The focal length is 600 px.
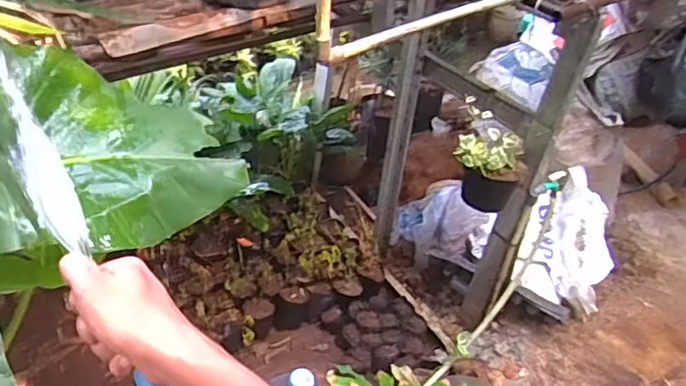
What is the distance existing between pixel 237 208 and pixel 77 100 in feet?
4.47

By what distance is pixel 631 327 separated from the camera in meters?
2.21

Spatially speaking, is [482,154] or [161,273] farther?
[161,273]

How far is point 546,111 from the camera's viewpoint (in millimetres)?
1598

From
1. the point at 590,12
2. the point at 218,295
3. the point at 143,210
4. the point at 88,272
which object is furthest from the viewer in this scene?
the point at 218,295

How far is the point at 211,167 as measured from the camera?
0.88 meters

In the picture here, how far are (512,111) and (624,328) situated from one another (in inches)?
42.43

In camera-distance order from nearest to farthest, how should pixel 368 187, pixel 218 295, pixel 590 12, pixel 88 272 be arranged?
pixel 88 272 < pixel 590 12 < pixel 218 295 < pixel 368 187

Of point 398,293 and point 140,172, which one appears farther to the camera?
point 398,293

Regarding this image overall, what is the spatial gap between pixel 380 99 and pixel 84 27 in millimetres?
1860

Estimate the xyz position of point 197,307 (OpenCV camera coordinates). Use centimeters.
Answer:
(-47.5, 37.5, 195.3)

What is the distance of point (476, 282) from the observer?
2.09 meters

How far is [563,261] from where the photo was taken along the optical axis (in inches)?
85.53

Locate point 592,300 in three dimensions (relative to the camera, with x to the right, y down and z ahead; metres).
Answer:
(0.904, 0.390, 2.150)

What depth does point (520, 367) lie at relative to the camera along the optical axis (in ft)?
6.38

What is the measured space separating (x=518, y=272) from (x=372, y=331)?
21.32 inches

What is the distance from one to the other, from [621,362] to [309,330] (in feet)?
3.63

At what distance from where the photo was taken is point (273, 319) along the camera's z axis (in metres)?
2.12

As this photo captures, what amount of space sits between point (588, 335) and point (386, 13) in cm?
133.9

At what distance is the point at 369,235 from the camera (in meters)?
2.24

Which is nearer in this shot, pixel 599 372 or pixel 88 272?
pixel 88 272

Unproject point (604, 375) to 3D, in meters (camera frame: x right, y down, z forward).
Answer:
(0.892, 0.624, 2.016)

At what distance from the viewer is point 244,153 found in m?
2.13
